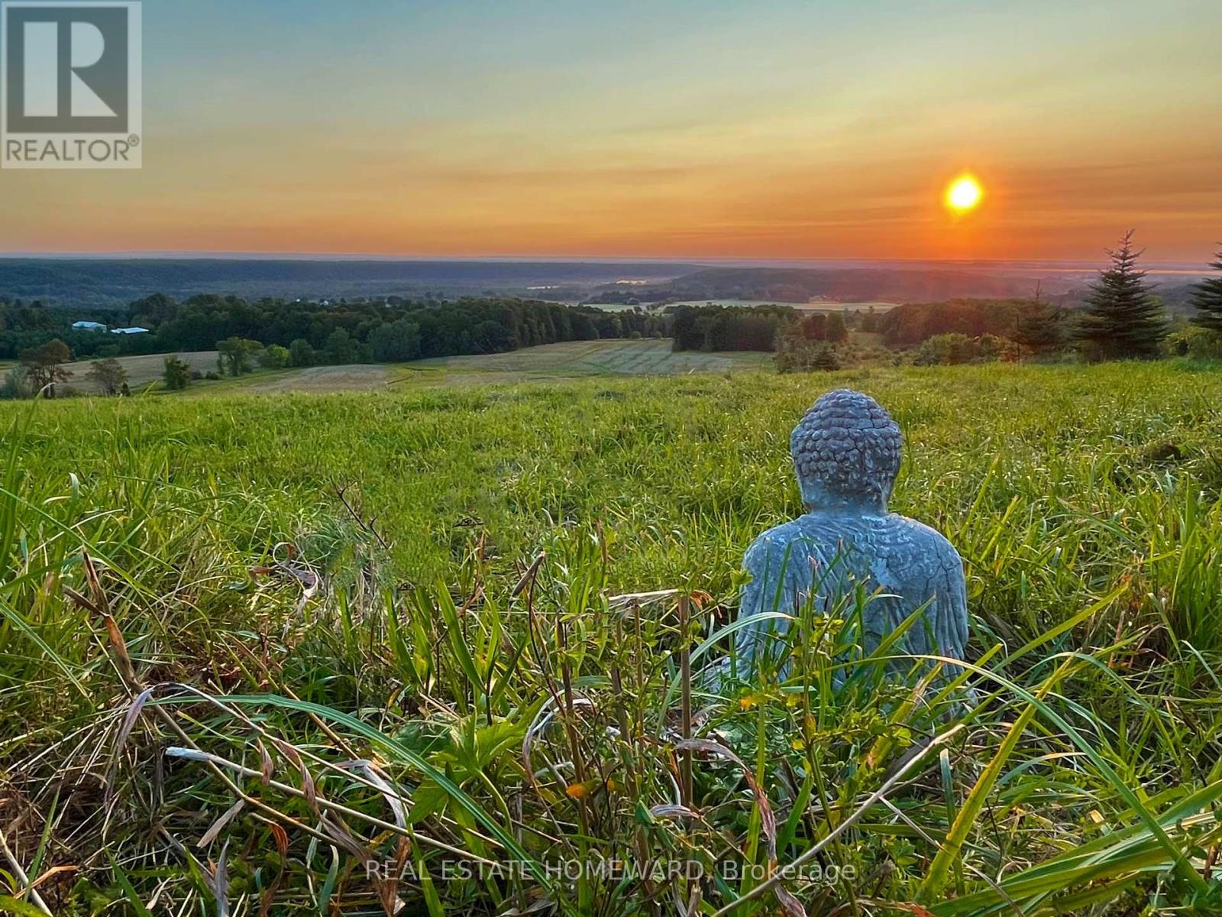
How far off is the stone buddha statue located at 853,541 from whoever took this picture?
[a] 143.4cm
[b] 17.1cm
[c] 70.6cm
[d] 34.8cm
[a]
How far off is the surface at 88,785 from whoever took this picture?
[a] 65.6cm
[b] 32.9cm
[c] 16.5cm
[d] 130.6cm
[d]
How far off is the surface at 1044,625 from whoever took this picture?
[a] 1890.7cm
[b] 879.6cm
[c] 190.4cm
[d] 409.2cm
[c]
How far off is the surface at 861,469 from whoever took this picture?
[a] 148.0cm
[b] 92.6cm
[a]
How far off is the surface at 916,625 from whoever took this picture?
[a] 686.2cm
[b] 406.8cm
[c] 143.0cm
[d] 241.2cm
[c]
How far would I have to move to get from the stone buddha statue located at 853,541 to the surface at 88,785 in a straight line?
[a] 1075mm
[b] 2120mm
[a]
